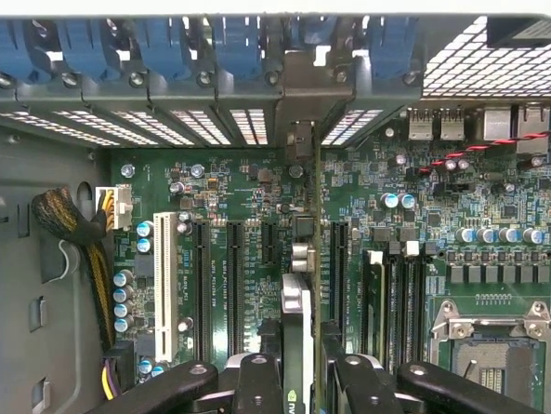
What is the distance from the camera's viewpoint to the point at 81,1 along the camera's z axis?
0.227ft

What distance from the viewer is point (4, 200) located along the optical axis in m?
0.14

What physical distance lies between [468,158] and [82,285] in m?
0.23

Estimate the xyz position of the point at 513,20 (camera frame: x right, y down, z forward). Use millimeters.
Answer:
(54, -42, 83)

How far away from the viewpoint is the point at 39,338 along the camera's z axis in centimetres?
16.4

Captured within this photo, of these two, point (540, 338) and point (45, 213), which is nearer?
point (45, 213)

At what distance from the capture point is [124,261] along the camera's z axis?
0.22 meters

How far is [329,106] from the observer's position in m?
0.12

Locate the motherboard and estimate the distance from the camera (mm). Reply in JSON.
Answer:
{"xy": [260, 193], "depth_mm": 220}

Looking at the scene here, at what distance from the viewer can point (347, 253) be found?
8.58 inches

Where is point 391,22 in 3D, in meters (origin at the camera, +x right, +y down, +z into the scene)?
(0.030, -0.047, 0.093)

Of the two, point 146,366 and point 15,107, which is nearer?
point 15,107

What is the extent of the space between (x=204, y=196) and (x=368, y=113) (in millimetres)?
121

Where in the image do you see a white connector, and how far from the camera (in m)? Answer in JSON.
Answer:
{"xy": [163, 286], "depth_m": 0.210}

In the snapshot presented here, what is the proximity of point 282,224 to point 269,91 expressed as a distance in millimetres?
118

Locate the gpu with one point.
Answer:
(296,329)

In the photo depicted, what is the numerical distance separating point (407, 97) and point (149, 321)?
0.19 metres

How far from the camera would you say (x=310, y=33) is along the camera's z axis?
10.2 centimetres

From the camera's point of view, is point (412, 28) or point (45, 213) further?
point (45, 213)

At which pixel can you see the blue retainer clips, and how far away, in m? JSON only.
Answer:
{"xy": [236, 45], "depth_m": 0.097}

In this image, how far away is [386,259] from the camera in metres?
0.21
